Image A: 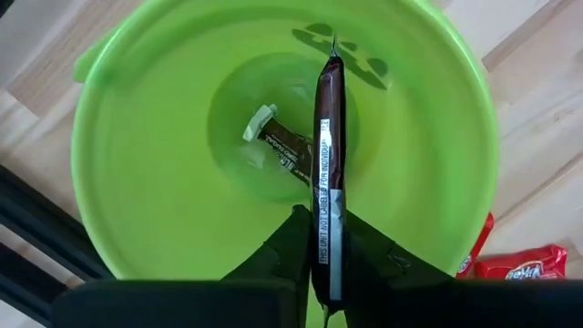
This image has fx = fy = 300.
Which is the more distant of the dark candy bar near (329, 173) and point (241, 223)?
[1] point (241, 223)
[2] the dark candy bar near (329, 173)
1
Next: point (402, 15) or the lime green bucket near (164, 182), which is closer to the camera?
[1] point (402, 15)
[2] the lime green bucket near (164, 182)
1
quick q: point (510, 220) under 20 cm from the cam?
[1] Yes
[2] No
2
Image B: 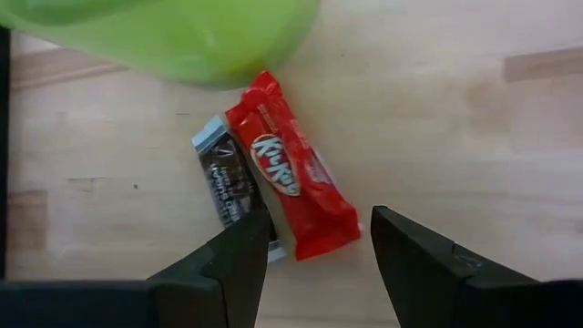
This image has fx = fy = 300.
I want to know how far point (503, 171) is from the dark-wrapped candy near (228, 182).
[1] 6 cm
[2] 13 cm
2
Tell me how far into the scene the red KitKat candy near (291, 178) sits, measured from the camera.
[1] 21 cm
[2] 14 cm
2
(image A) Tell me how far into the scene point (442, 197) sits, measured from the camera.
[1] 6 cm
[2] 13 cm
2
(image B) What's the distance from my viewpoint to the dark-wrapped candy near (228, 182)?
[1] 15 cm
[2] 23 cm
1
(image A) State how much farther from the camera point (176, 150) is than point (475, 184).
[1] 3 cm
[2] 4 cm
2
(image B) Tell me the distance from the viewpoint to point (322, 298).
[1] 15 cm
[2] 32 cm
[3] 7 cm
1
